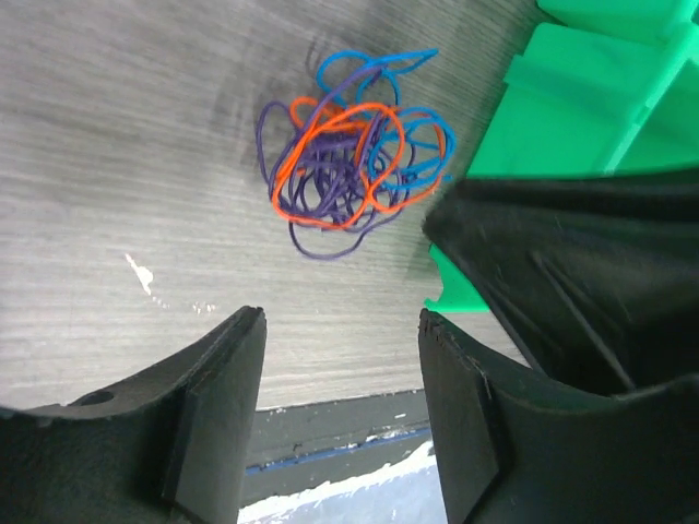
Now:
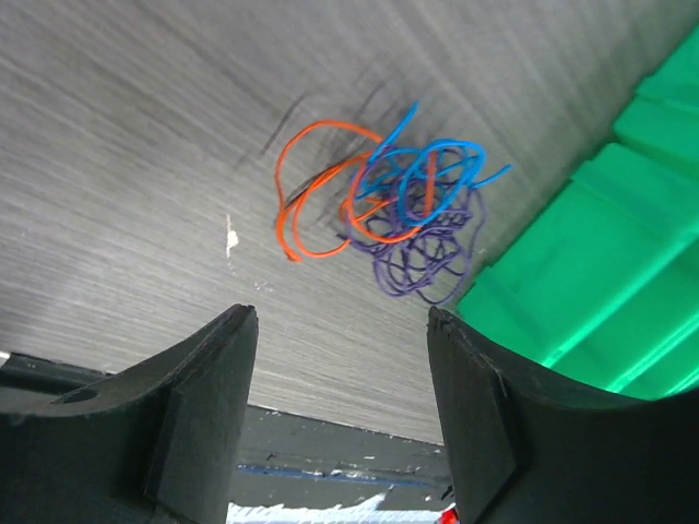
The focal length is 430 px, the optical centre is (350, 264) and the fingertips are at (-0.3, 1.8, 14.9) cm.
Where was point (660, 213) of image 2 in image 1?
[612, 94]
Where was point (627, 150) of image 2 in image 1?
[560, 27]
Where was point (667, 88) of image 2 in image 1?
out of view
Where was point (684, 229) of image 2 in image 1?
[638, 108]
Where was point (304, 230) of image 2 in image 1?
[220, 240]
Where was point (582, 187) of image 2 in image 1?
[521, 89]
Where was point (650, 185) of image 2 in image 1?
[591, 63]
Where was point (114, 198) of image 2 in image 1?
out of view
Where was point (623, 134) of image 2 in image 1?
[550, 9]
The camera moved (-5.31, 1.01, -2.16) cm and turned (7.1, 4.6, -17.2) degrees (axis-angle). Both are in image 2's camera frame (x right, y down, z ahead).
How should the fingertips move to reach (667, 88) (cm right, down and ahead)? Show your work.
In image 1: out of view, so can't triangulate
Depth: about 24.0 cm
Right of the camera: about 18.0 cm
Down from the camera: about -9.9 cm
Offset = (right, down, depth) - fingertips = (18.0, -9.9, 24.0) - (-0.3, 1.8, 14.9) = (18.3, -11.7, 9.1) cm
Between the fingers? no
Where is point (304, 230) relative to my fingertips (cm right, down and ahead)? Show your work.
In image 1: (220, 240)
Lens distortion: small
Corrected for the turn = (220, 240) rotated by (-7.1, -4.6, 17.2) degrees = (188, 249)
Disparity in x = 188 - 304 = -116 px
Pixels from centre = 188 - 350 = -162 px
Depth = (focal length * move right - pixels from centre * move ahead) / disparity = (430 * (-5.31) - (-162) * (-2.16)) / (-116) = (-2283.3 - 349.92) / (-116) = -2633.22 / (-116) = 22.7 cm
Right of the camera = (x - centre x) * depth / focal length = (304 - 350) * 22.7 / 430 = -2.4 cm
Down from the camera = (y - centre y) * depth / focal length = (230 - 264) * 22.7 / 430 = -1.8 cm
Offset = (right, down, depth) - fingertips = (-2.4, -1.8, 22.7) - (-0.3, 1.8, 14.9) = (-2.1, -3.6, 7.8) cm
Between the fingers? no
